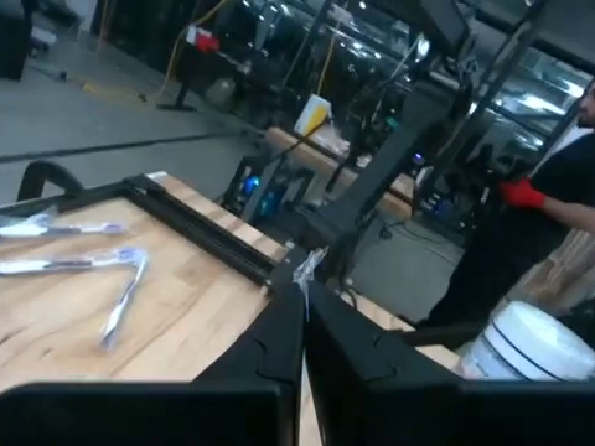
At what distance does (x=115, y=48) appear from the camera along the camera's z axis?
5085mm

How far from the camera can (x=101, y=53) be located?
5.10 m

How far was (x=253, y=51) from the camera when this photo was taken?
14.423 feet

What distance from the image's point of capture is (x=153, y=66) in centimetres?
504.4

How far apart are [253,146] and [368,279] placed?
257.3 centimetres

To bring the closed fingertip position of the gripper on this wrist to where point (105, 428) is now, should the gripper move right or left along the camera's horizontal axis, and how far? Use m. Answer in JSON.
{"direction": "left", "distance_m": 0.019}

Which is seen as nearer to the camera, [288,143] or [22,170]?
[288,143]

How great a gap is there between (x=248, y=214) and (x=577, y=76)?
4.02 metres

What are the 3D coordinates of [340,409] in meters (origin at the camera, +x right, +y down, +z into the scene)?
(0.008, 0.033, 0.071)

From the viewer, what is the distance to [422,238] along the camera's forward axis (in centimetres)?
443.6

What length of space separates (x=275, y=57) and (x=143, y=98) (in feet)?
5.21

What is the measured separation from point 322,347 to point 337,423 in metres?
0.01

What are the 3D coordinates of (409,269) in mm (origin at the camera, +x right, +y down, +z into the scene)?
(980, 411, 3610)

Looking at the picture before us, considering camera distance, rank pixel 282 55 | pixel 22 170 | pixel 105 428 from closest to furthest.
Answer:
pixel 105 428 < pixel 22 170 < pixel 282 55

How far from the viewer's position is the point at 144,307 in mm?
492

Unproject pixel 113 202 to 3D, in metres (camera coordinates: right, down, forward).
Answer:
(-0.314, -0.035, 0.664)

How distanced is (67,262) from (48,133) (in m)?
2.74

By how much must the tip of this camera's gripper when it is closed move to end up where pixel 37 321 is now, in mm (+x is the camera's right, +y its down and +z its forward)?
(-272, 83, 286)

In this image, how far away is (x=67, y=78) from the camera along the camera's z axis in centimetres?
385.0

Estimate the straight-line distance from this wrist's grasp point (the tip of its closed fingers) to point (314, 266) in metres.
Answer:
0.52

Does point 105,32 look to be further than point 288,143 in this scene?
Yes

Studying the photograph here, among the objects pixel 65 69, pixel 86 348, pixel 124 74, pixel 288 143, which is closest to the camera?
pixel 86 348

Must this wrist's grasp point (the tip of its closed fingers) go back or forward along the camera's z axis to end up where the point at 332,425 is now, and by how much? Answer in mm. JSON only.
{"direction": "back", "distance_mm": 34}

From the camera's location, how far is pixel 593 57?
4102 millimetres

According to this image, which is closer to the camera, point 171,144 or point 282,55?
point 171,144

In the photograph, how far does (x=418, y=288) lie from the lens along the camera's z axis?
333.3 centimetres
